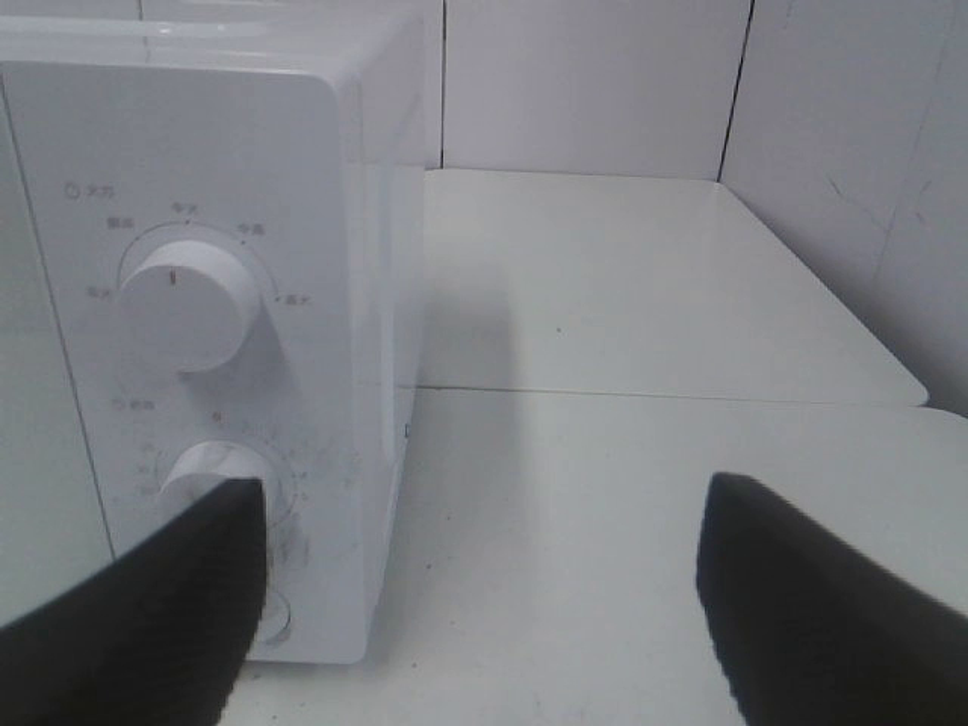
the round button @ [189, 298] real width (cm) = 3.6
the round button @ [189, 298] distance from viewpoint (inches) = 8.7
